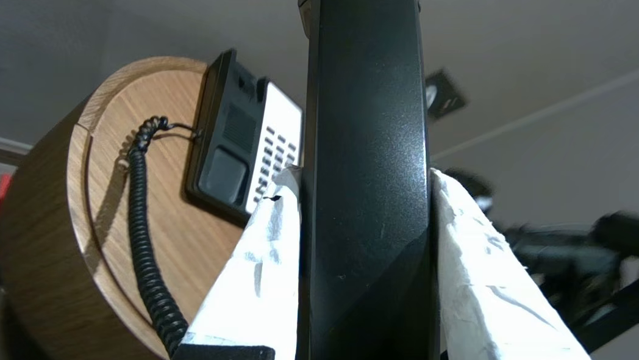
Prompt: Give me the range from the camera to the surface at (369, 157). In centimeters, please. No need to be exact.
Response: It's about 10 centimeters away.

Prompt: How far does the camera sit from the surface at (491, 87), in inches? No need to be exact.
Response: About 33 inches.

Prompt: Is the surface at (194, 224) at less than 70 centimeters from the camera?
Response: Yes

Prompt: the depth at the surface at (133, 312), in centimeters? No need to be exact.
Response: The depth is 34 centimeters.

